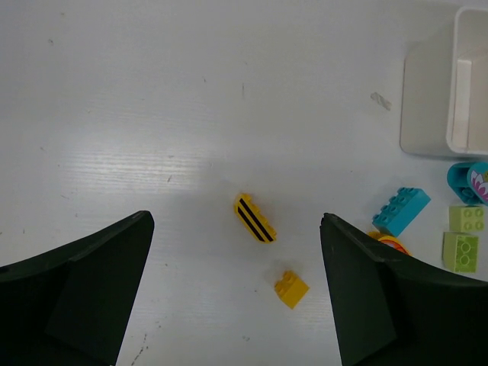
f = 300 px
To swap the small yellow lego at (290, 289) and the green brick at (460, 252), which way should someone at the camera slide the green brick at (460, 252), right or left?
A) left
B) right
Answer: A)
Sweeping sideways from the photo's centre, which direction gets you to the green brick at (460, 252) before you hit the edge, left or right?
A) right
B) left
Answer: A)
